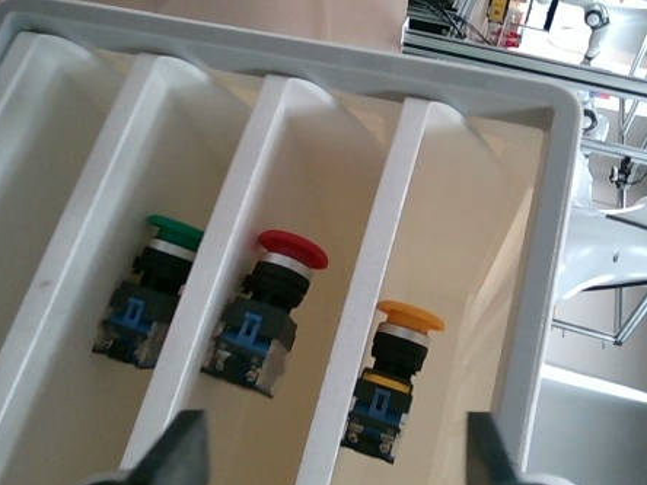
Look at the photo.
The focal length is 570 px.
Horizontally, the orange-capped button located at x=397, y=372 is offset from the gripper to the right.
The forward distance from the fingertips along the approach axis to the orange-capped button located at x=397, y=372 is 0.12 m.
